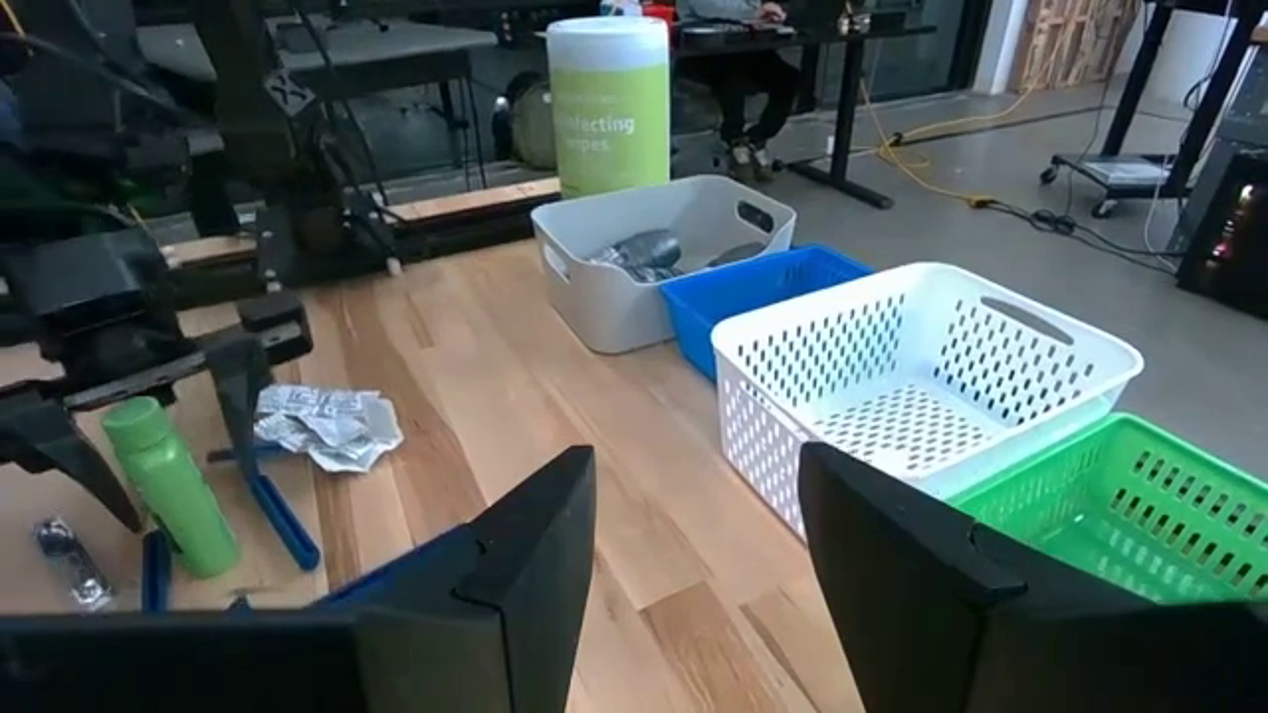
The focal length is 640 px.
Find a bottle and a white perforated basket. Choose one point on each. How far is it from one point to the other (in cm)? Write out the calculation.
Bottle: at (151, 452), depth ≈ 29.5 cm
White perforated basket: at (914, 367), depth ≈ 45.9 cm
Gap across the image ≈ 42.3 cm
Depth gap = 45.9 − 29.5 = 16.4 cm
Total distance = √(gap across the image² + depth gap²) = √(42.3² + 16.4²) = 45.4 cm
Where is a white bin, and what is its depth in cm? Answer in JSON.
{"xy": [720, 216], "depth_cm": 61.7}
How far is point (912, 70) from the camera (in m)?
4.505
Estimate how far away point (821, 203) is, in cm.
313.7
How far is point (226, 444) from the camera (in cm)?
41.9
